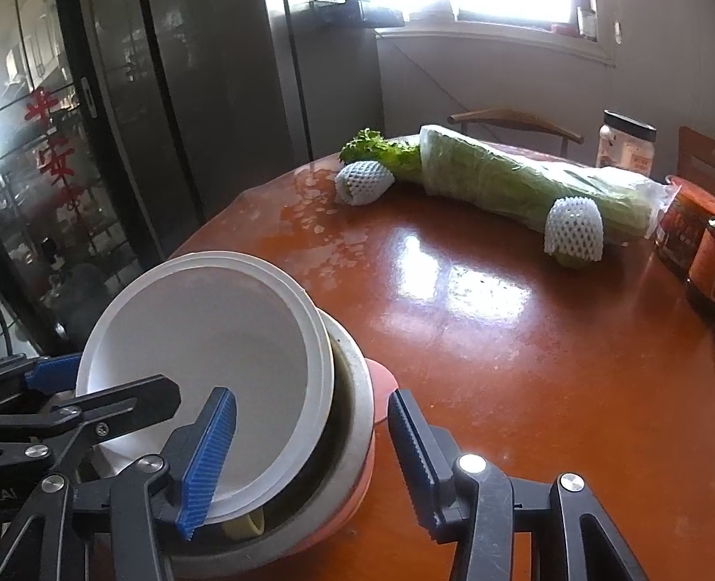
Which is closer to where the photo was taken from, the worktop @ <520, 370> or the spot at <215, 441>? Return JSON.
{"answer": "spot at <215, 441>"}
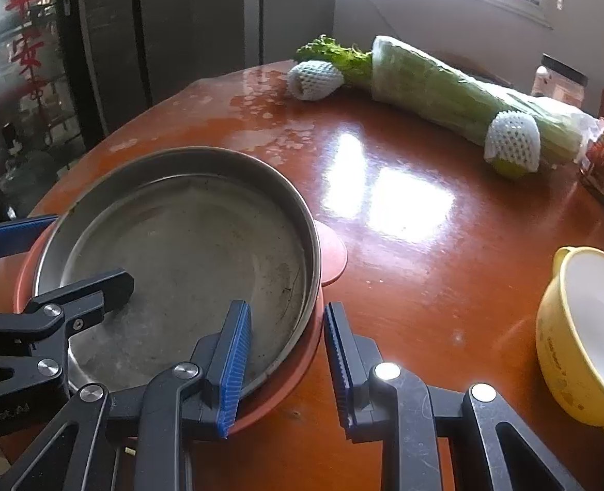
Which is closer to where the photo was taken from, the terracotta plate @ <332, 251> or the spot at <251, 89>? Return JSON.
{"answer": "terracotta plate @ <332, 251>"}
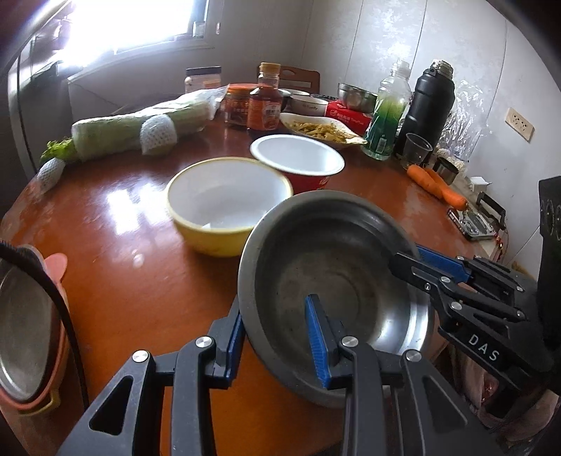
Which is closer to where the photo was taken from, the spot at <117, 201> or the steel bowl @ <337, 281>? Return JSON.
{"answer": "steel bowl @ <337, 281>"}
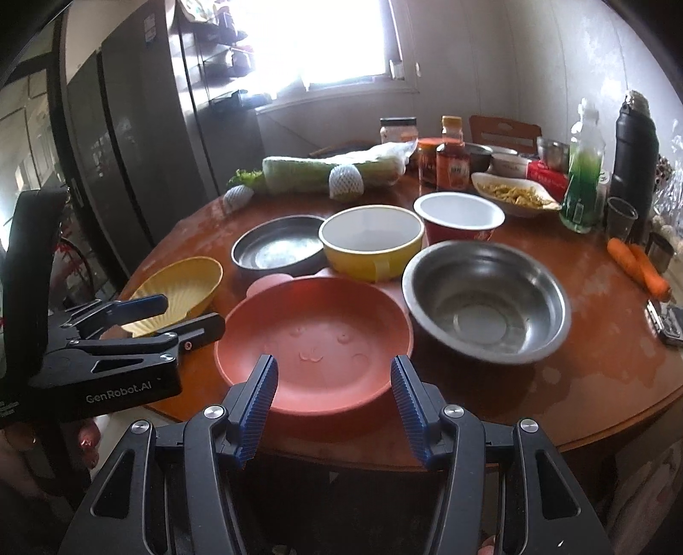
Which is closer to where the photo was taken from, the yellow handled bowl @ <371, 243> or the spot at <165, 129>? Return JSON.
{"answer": "yellow handled bowl @ <371, 243>"}
